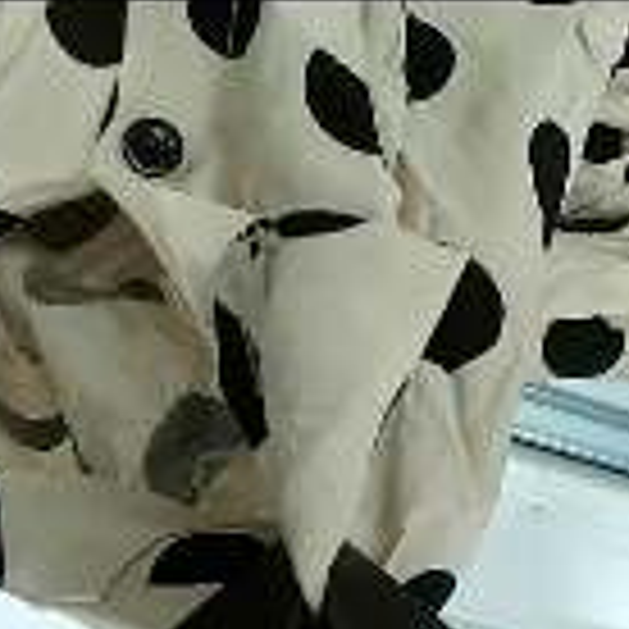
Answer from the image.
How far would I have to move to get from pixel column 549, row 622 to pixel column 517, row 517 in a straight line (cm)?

About 6 centimetres, straight-line.

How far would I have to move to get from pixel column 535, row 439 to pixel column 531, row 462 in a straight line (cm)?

About 1 centimetre, straight-line.

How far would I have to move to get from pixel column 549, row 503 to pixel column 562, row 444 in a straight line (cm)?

About 3 centimetres, straight-line.

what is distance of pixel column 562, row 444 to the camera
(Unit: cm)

Its depth is about 44 centimetres.

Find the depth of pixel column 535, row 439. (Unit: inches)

17 inches, roughly.

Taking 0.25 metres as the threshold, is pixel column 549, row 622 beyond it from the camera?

Yes

